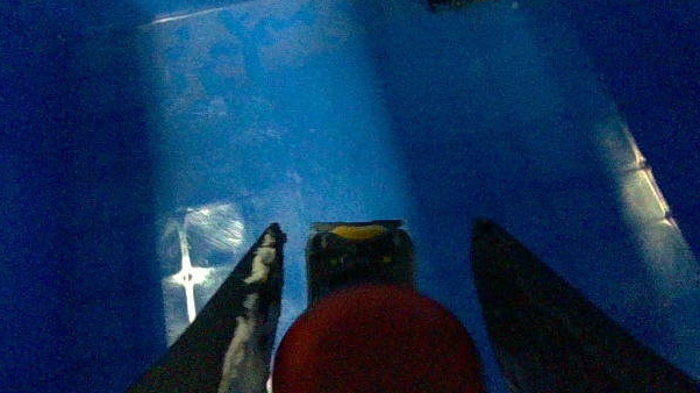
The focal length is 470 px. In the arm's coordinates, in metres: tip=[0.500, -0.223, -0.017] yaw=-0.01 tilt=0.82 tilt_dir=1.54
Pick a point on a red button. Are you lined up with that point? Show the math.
Red button: pixel (377, 349)
Spot straight below the gripper: (378, 238)
Offset right in the picture: about -0.004 m
Offset up in the picture: about -0.018 m
Picture right, in the arm's axes = (cos(yaw), sin(yaw)) = (cos(-0.01), sin(-0.01)) = (1.000, -0.010)
Picture up, in the arm's axes = (-sin(yaw), cos(yaw)) = (0.010, 1.000)
Move = offset right * picture right + offset up * picture up = -0.004 * (1.000, -0.010) + (-0.018) * (0.010, 1.000) = (-0.004, -0.018) m
Goal = tip + move = (0.500, -0.223) + (-0.004, -0.018) = (0.496, -0.241) m
Distance to move = sqrt((-0.004)^2 + (-0.018)^2) = 0.018 m
Lined up (within 0.02 m)? 0.018 < 0.02, so yes
